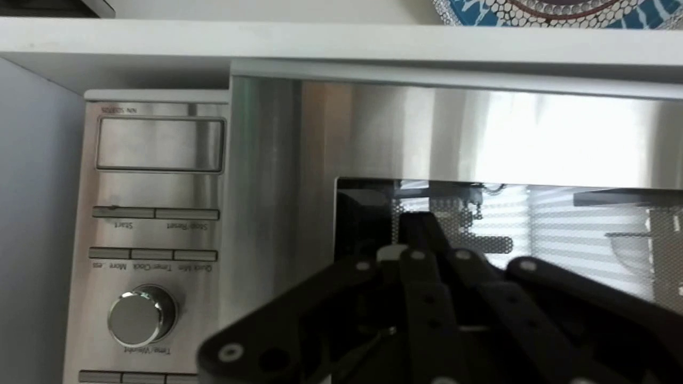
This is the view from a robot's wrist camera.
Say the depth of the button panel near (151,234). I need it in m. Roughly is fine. 0.21
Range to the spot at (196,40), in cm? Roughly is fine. 20
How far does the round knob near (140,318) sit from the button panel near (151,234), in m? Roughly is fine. 0.04
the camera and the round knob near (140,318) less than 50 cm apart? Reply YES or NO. YES
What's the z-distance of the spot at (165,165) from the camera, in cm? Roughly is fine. 21
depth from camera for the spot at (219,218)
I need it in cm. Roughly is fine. 21
